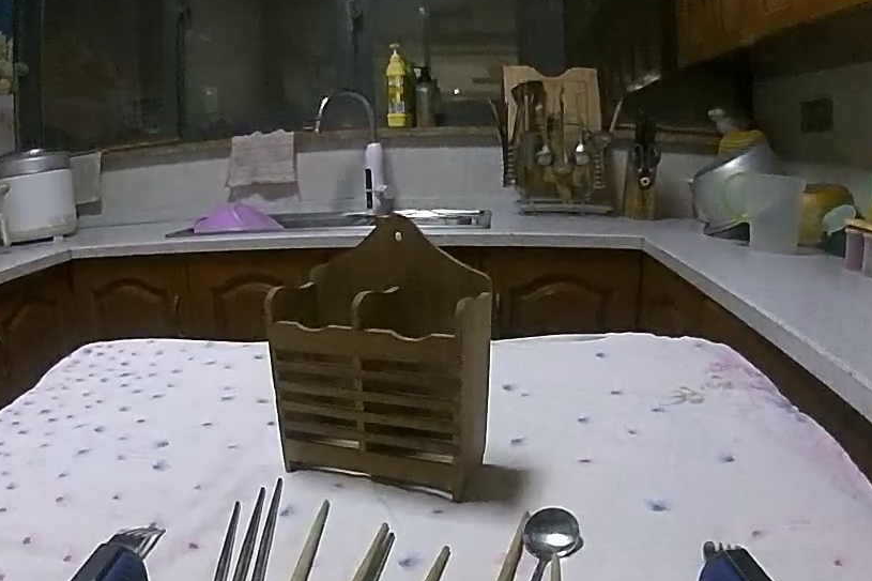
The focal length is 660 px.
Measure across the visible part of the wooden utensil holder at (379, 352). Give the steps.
True size ≈ 18.9 cm
Edge pixels: (371, 476), (382, 219)
Apparent size = √((382 - 371)² + (476 - 219)²) = 257 px
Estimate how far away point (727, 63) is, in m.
1.620
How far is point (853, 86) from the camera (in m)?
1.251
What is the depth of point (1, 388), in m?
1.302
